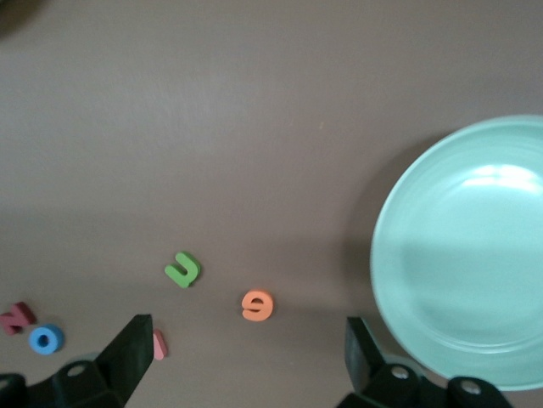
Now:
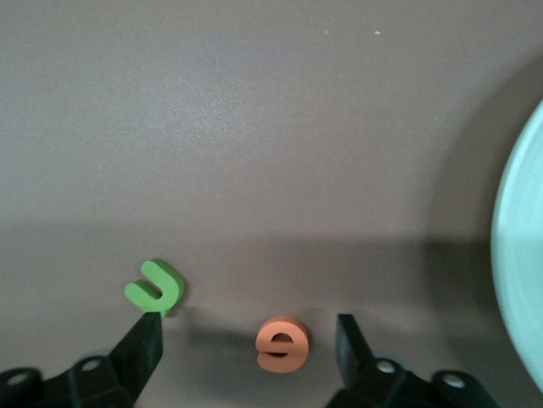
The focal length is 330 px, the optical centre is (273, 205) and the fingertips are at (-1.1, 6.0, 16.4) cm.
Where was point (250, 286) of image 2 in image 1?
[240, 270]
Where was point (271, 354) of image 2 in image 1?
[250, 310]
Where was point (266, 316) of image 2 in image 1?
[249, 287]
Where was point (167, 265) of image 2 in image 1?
[191, 255]
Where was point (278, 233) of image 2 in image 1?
[258, 237]
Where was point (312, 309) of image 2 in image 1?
[275, 285]
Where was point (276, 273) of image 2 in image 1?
[255, 262]
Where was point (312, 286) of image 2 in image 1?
[276, 271]
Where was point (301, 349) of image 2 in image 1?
[268, 308]
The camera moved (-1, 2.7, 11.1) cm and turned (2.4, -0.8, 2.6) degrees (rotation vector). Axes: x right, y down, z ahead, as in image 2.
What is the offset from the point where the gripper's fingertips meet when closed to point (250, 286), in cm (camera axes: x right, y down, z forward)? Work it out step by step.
In image 1: (240, 270)
Lens distortion: small
Corrected for the turn = (240, 270) rotated by (-2.4, 0.8, -2.6) degrees = (248, 286)
Shift in x = 248 - 250 = -2 px, too small to triangulate
Estimated depth ≈ 16.4 cm
Right of the camera = (x - centre x) * depth / focal length = (250 - 273) * 16.4 / 330 = -1.1 cm
Down from the camera = (y - centre y) * depth / focal length = (286 - 205) * 16.4 / 330 = 4.0 cm
Offset = (right, down, depth) - fingertips = (-1.1, 4.0, 16.4) - (-1.1, 6.0, 16.4) = (0.0, -2.0, 0.0) cm
Between the fingers? no
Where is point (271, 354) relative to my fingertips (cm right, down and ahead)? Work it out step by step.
In image 1: (250, 310)
Lens distortion: small
Corrected for the turn = (250, 310) rotated by (-2.4, 0.8, -2.6) degrees = (259, 326)
Shift in y = 326 - 354 = -28 px
Pixels from centre = 326 - 205 = 121 px
Depth = (focal length * move down - pixels from centre * move ahead) / shift = (330 * 2.7 - 121 * 11.1) / (-28) = (891 - 1343.1) / (-28) = -452.1 / (-28) = 16.1 cm
Right of the camera = (x - centre x) * depth / focal length = (271 - 273) * 16.1 / 330 = -0.1 cm
Down from the camera = (y - centre y) * depth / focal length = (354 - 205) * 16.1 / 330 = 7.3 cm
Offset = (right, down, depth) - fingertips = (-0.1, 7.3, 16.1) - (-1.1, 6.0, 16.4) = (1.0, 1.3, -0.3) cm
Between the fingers? maybe
